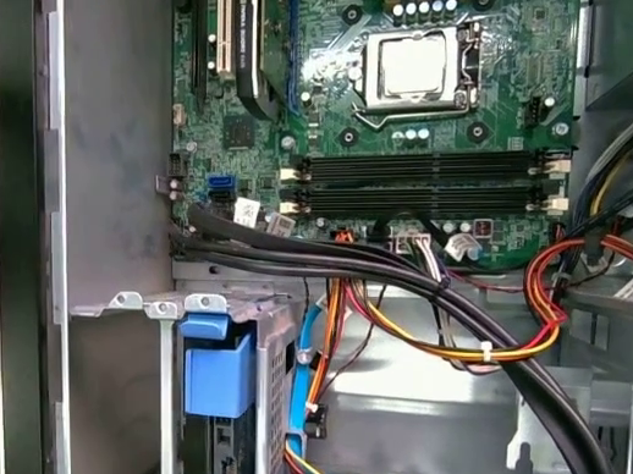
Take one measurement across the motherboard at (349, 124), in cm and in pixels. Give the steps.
Physical size ≈ 24.8 cm
Opposite edges: (173, 117), (574, 135)
Size in the image = √((574 - 173)² + (135 - 117)²) = 401 px
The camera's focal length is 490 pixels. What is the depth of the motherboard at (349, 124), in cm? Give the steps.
Distance from the camera = focal length × physical size / size in the image = 490 × 24.8 / 401 = 30.3 cm
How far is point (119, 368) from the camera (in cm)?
28.8
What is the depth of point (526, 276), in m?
0.261
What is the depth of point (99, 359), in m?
0.266
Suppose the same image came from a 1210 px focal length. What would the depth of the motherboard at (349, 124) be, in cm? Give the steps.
Distance from the camera = focal length × physical size / size in the image = 1210 × 24.8 / 401 = 74.8 cm
